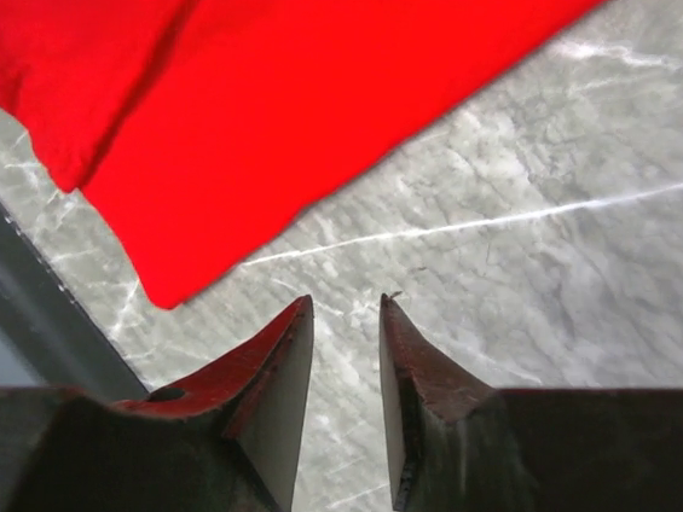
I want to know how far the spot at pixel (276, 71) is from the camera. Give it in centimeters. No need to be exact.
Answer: Around 22 cm
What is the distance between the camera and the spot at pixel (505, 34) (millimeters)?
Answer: Around 175 mm
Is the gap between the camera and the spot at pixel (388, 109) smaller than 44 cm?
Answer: Yes
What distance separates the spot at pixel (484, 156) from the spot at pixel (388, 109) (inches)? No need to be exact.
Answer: Around 2 in
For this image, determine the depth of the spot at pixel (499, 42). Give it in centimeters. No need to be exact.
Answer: Around 18 cm
